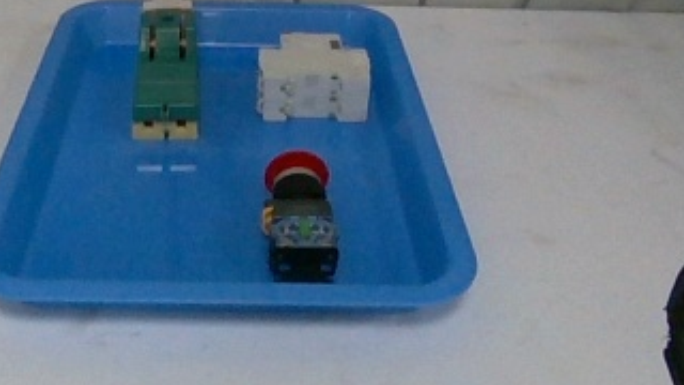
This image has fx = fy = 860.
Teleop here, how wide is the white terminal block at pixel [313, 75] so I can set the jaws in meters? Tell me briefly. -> That'd be about 0.074 m.
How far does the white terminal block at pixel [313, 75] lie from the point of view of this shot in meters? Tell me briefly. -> The depth is 0.579 m.
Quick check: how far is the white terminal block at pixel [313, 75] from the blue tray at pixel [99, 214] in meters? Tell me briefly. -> Estimated: 0.173 m.
